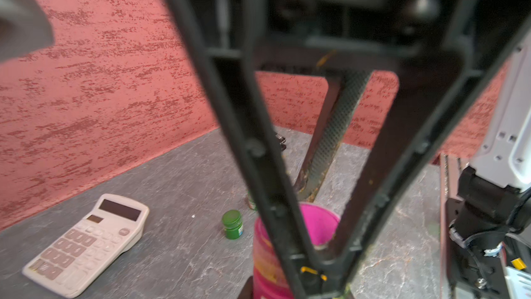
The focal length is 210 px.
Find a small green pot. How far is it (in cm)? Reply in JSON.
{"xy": [232, 223], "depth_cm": 36.5}
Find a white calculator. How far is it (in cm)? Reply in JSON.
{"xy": [87, 244], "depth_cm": 34.3}
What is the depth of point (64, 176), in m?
0.480
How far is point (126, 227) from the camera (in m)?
0.367
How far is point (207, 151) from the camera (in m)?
0.641
